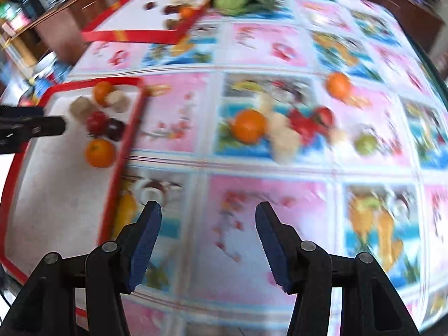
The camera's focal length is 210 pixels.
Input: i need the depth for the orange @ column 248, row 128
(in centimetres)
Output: 20.6 centimetres.
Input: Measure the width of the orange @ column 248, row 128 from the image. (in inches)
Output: 1.4 inches.
